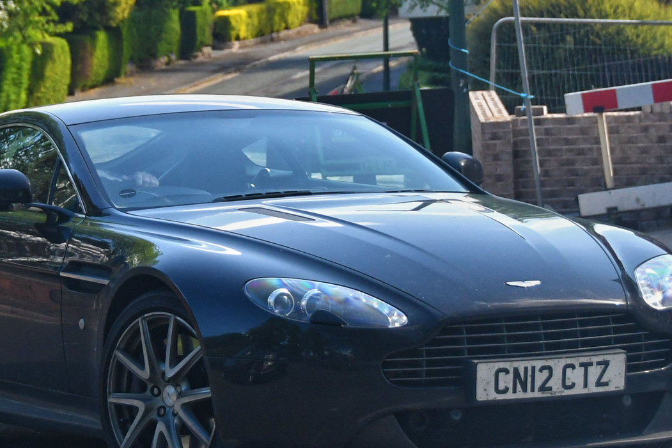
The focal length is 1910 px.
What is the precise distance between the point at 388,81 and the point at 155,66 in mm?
46951

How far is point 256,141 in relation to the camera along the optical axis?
7.61 meters

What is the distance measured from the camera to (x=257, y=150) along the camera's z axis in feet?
24.8

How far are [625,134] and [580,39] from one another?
1390 mm

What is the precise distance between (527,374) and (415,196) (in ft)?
4.43

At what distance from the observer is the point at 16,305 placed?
736cm

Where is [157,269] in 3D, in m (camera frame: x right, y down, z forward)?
(-0.60, 0.15, 6.44)

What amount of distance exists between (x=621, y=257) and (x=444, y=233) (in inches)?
25.0

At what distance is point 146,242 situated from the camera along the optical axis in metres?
6.67

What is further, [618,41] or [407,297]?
[618,41]

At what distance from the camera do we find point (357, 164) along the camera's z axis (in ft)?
25.2

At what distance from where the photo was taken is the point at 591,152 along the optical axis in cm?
1691

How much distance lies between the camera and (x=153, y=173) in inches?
290

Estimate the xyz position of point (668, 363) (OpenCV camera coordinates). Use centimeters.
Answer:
(112, 47, 659)

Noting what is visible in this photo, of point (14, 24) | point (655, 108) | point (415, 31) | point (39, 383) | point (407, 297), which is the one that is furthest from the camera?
point (415, 31)

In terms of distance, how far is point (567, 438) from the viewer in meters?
6.35

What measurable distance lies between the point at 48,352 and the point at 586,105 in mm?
10094

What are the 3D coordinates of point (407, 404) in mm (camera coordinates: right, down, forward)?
(224, 567, 6073)

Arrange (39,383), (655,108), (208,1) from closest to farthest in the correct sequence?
(39,383)
(655,108)
(208,1)

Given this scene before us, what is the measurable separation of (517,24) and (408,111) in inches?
126

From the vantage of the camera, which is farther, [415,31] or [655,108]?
[415,31]

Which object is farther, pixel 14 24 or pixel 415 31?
pixel 415 31

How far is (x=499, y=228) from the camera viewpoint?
6.71 m
